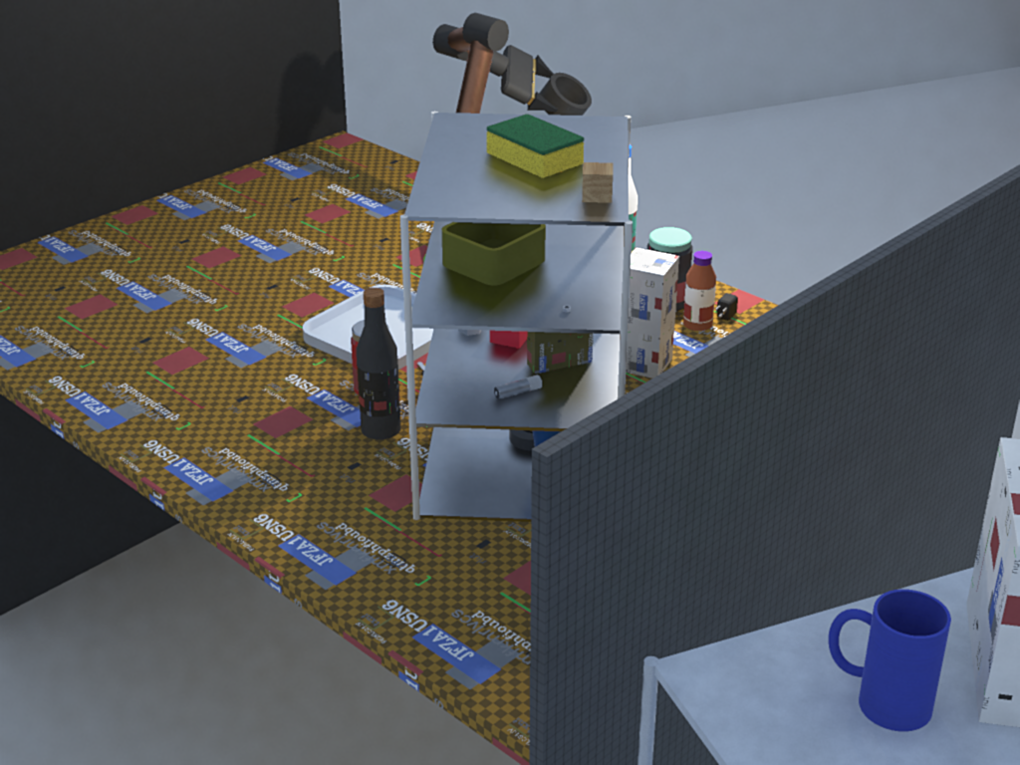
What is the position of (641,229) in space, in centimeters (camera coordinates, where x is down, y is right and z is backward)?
(-47.6, 41.1, -461.1)

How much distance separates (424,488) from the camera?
207.8 centimetres

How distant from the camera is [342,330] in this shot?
2.472 metres

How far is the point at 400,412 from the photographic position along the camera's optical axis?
7.407 feet

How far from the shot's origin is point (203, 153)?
2988 millimetres

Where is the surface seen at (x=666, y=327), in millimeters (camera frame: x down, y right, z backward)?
(-87, 246, -2323)

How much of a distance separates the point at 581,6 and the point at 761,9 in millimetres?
719

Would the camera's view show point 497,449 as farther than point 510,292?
Yes

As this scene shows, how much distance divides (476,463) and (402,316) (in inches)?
18.31

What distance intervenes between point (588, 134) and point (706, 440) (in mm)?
571

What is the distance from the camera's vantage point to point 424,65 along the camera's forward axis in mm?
4900

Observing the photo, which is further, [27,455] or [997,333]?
[27,455]

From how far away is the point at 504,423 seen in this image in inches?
76.65

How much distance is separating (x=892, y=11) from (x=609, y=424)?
4.495 m

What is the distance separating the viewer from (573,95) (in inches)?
118.50

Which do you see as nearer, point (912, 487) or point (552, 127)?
point (552, 127)

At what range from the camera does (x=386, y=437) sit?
7.201 ft

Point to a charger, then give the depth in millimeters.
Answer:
(727, 306), 2488 millimeters
